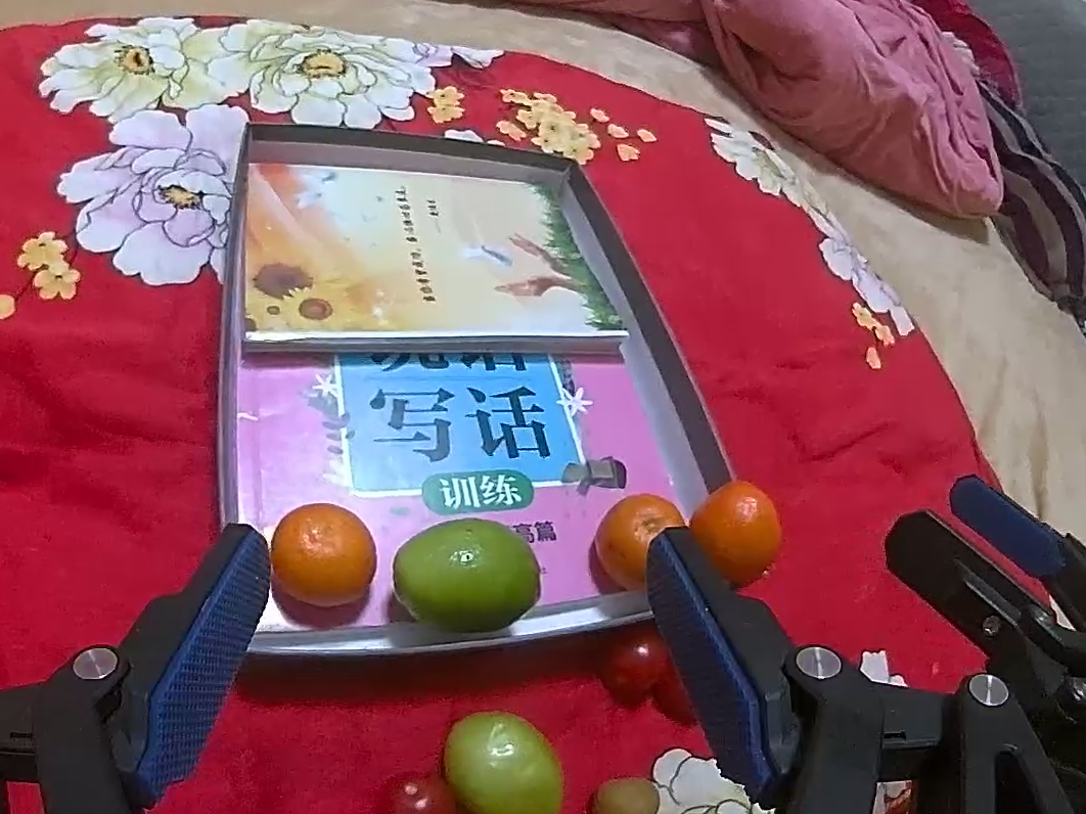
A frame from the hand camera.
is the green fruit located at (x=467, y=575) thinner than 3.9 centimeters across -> No
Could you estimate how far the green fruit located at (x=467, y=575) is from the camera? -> The depth is 0.210 meters.
